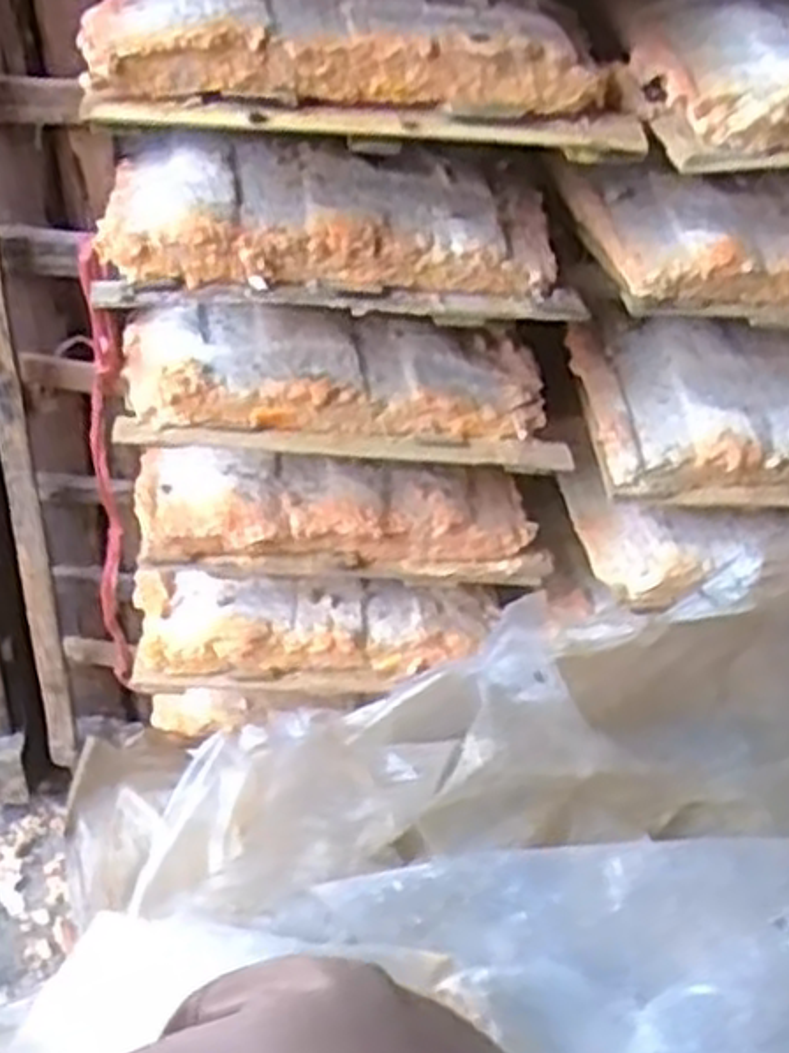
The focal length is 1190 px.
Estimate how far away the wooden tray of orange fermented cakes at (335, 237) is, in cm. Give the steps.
Edges: (96, 224), (555, 252)
Real size ≈ 22.6 cm
Size in the image = √((555 − 96)² + (252 − 224)²) = 460 px
Distance = focal length × real size / size in the image = 1190 × 22.6 / 460 = 58.5 cm
